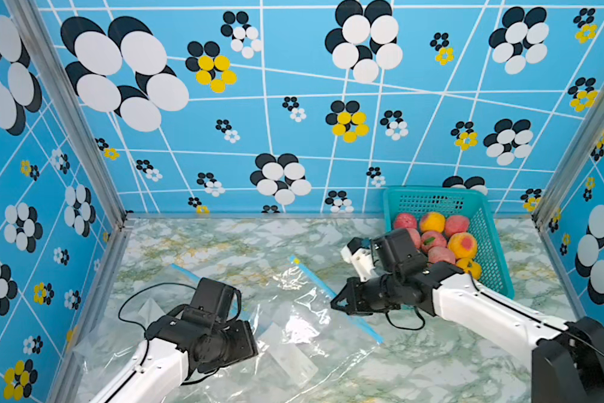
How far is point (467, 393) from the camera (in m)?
0.912
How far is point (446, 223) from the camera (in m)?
1.143
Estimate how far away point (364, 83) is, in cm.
97.6
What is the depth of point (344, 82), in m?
0.977
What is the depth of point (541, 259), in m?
1.134
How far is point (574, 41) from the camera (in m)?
0.898
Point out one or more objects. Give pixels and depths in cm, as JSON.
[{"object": "yellow peach in basket", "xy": [434, 221], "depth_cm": 114.3}]
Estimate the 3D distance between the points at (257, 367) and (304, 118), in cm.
58.0
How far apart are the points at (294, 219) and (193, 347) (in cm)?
68.6
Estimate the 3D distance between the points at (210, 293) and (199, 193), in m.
0.612
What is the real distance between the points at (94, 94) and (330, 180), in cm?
59.9
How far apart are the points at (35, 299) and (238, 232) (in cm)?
49.7
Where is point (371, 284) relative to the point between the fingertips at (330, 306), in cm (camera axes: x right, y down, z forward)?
6.6, -5.1, -9.6
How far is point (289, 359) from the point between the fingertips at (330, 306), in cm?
13.8
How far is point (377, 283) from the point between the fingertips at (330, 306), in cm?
14.2
